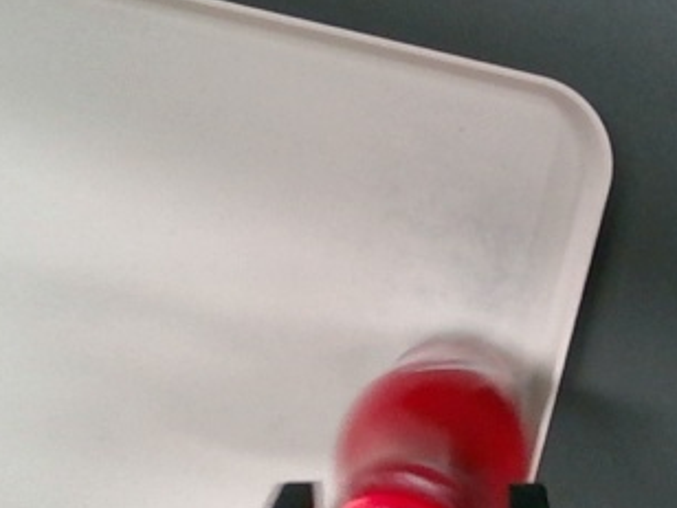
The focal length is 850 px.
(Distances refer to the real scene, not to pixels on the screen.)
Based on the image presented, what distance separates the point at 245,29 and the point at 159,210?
8.3 centimetres

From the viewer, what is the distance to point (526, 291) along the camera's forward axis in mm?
335

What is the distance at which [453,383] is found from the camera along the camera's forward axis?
19.7 centimetres

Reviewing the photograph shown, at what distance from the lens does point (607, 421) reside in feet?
1.077

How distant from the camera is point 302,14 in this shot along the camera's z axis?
1.162ft

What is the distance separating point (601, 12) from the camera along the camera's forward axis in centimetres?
32.9

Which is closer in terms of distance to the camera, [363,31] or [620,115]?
[620,115]

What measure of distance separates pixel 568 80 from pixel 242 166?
13.8 cm

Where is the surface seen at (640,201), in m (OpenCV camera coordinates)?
(0.121, -0.021, 0.326)

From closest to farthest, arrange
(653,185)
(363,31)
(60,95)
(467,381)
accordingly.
(467,381) < (653,185) < (363,31) < (60,95)

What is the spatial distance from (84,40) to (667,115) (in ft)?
0.804

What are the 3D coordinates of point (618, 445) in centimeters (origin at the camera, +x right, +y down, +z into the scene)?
(11.2, 7.6, 32.7)

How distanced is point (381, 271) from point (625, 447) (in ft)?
0.396

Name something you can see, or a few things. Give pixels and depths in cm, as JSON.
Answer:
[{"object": "coke bottle", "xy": [431, 480], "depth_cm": 14.9}]

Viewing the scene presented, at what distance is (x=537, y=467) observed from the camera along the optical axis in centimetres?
33.2

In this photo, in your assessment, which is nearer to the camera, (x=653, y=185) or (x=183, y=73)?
(x=653, y=185)

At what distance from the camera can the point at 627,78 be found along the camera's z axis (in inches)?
12.88

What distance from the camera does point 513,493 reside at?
0.453ft
